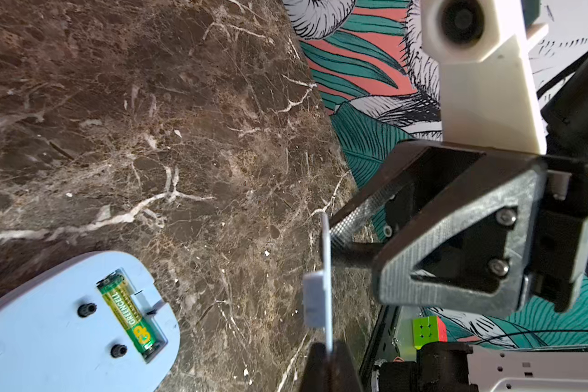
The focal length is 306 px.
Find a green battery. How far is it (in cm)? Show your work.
Pixel: (128, 319)
Edges: (108, 275), (155, 353)
Size in the image = √((155 − 108)² + (353 − 275)²) = 91 px
Real size ≈ 5.7 cm
Distance from the camera = focal length × real size / size in the image = 306 × 5.7 / 91 = 19.2 cm
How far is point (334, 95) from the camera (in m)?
0.69
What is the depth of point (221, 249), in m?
0.31
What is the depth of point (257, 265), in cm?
34.5
